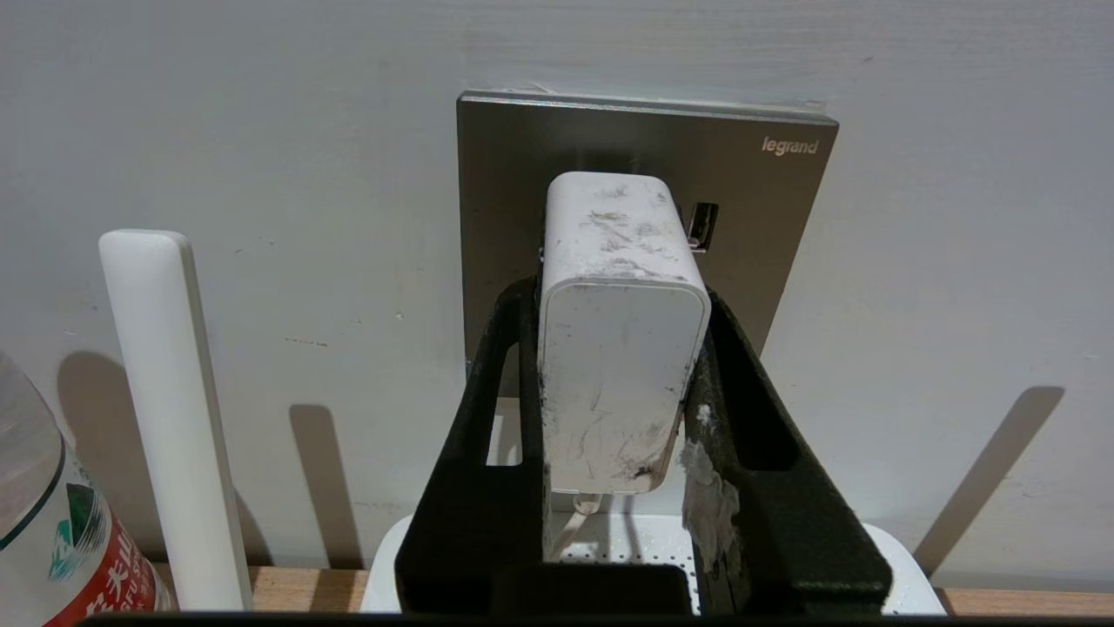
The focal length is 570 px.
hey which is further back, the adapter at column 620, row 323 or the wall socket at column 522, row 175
My answer is the wall socket.
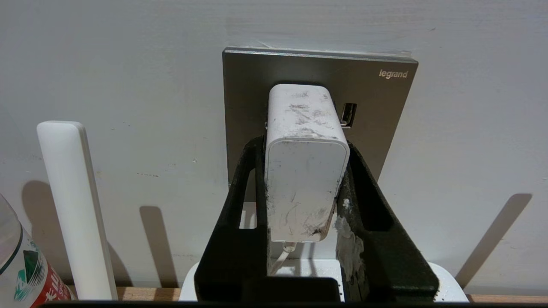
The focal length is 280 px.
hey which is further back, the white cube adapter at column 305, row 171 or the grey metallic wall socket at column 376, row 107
My answer is the grey metallic wall socket.
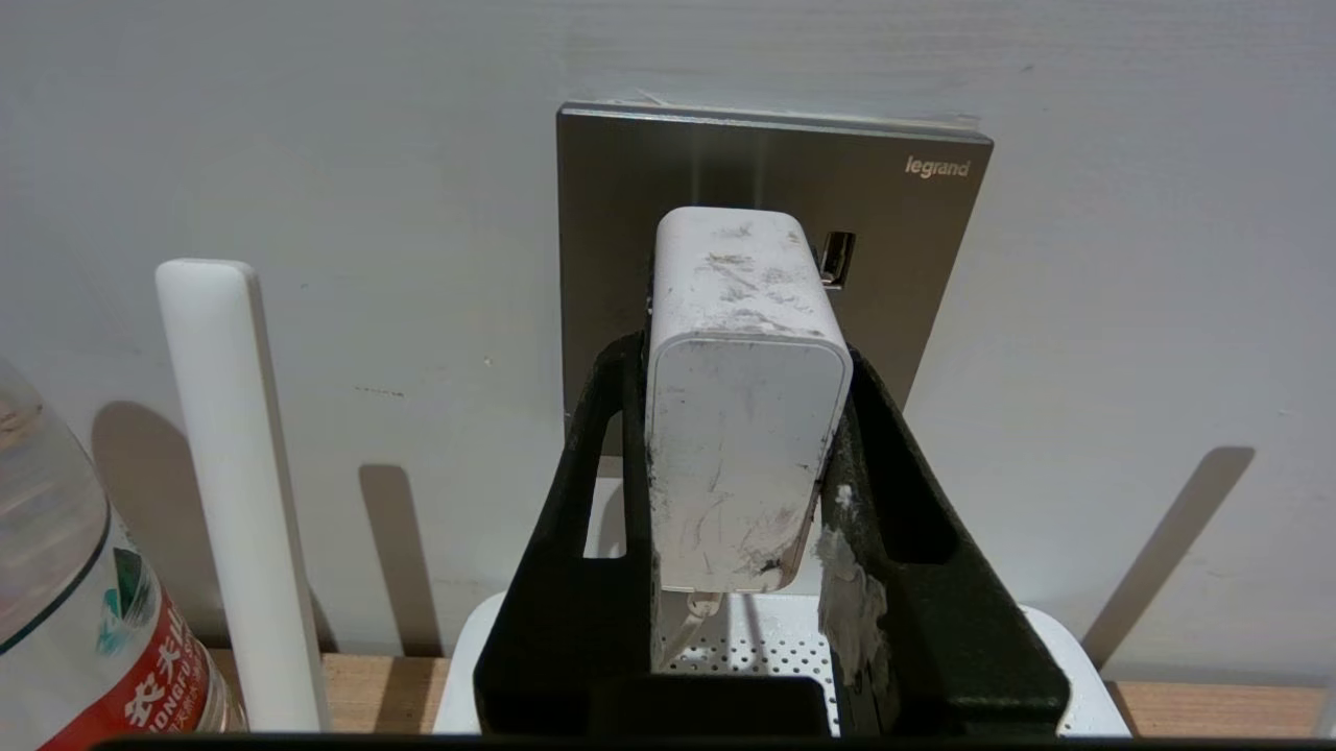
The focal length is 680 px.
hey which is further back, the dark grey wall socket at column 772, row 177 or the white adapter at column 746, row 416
My answer is the dark grey wall socket.
